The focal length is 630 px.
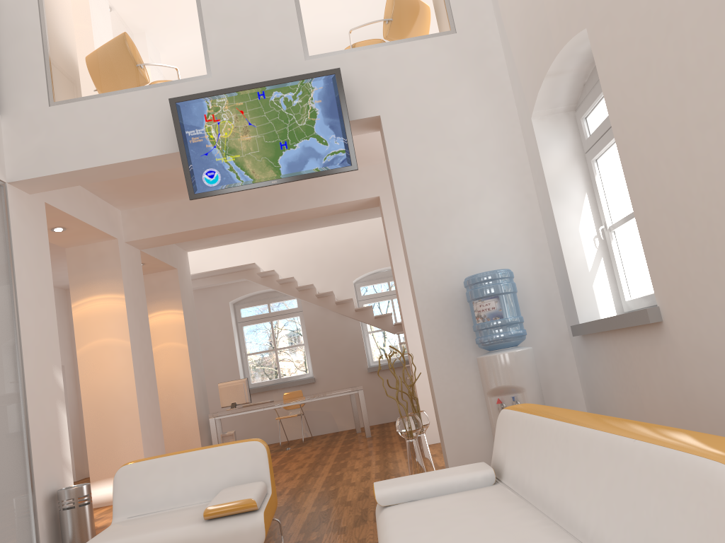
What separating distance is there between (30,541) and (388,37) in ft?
16.0

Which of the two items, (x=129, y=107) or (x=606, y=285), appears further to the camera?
(x=129, y=107)

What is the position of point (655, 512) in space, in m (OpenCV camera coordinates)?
(0.64, 0.53, 1.37)

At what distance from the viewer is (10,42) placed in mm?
5408

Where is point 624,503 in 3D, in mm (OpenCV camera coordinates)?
(637, 564, 1524)

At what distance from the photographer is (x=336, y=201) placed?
764 centimetres

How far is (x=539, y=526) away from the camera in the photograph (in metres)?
1.96

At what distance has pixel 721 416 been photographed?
2887 mm

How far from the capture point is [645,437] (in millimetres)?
1526

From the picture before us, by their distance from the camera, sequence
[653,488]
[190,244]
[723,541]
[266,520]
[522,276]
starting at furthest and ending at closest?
[190,244] > [522,276] > [266,520] > [653,488] > [723,541]

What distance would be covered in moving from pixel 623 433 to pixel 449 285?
11.0 feet

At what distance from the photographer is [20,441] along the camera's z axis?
4780 mm

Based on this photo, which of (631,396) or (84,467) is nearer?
(631,396)

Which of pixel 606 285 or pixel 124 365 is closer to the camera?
pixel 606 285

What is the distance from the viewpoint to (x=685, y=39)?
2631 mm

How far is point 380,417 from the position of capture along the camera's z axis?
36.4 ft

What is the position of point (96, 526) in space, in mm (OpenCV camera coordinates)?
(-2427, 2330, 5731)

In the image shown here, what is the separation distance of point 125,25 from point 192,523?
4275 mm

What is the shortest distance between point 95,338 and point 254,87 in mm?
3877

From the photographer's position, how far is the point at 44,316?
17.8ft

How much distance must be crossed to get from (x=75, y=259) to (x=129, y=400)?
1796mm

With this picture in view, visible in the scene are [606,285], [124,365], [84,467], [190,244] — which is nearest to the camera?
[606,285]

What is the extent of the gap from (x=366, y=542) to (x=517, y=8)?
12.7 feet
